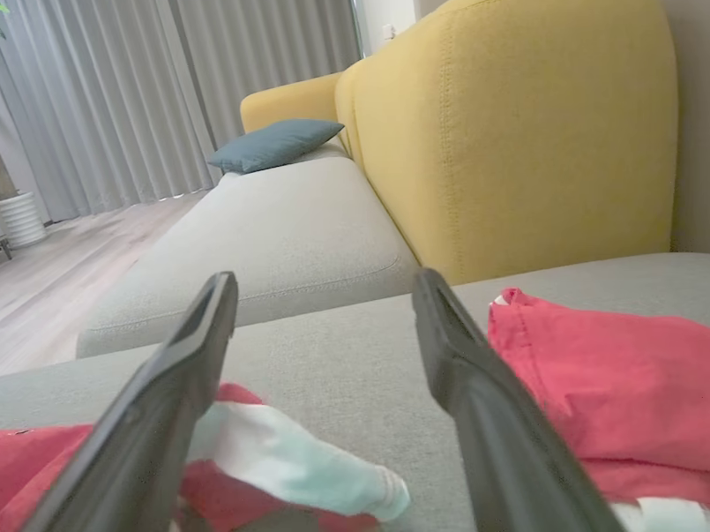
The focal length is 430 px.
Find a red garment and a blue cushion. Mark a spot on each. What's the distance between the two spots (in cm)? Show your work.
Red garment: pixel (708, 415), depth ≈ 19.6 cm
Blue cushion: pixel (265, 149), depth ≈ 170.9 cm
Gap in the image plane ≈ 61.3 cm
Depth gap = 170.9 - 19.6 = 151.3 cm
Total distance = sqrt(gap in the image plane^2 + depth gap^2) = sqrt(61.3^2 + 151.3^2) = 163.2 cm
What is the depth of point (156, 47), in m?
3.500
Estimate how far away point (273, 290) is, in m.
0.642
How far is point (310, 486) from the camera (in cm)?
17.9
